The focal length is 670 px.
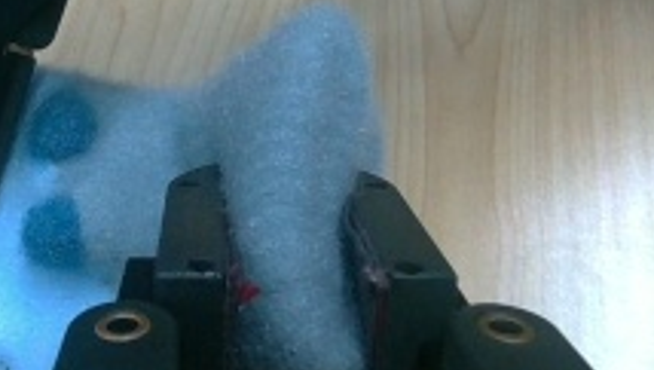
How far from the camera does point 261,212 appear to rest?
0.086 meters

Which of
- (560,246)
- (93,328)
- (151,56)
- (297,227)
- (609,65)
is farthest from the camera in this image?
(151,56)

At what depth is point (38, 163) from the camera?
0.106 meters

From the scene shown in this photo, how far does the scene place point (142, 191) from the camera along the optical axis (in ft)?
0.330

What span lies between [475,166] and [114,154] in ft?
0.437

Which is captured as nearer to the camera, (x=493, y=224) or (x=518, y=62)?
(x=493, y=224)

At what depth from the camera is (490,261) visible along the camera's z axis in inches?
7.76

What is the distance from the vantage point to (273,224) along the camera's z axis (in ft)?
0.277

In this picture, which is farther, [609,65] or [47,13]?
[609,65]

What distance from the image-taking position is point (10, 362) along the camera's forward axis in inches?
3.73

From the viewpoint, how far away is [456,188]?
20.9cm

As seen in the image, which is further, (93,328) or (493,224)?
(493,224)

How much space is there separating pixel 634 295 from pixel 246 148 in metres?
0.137

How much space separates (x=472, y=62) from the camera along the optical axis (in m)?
0.230

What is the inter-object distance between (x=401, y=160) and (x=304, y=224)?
0.132 meters

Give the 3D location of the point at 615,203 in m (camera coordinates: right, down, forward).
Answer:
(0.080, 0.005, 0.203)

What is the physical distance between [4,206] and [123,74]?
145 mm

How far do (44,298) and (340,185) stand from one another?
0.049m

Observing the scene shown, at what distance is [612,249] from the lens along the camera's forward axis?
0.644ft

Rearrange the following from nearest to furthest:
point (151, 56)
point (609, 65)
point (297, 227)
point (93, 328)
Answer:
point (93, 328)
point (297, 227)
point (609, 65)
point (151, 56)

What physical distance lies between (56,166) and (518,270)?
0.135m

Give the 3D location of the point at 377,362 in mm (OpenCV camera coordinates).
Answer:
(5, 20, 76)

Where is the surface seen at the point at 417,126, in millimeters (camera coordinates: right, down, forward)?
(27, -18, 220)
